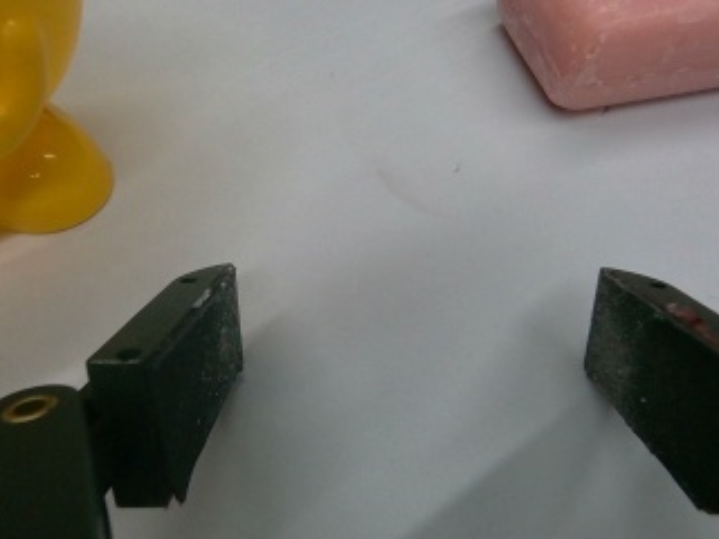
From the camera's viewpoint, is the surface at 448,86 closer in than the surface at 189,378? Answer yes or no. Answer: No
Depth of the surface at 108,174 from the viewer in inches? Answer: 4.9 inches
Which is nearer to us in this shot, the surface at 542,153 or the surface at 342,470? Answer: The surface at 342,470
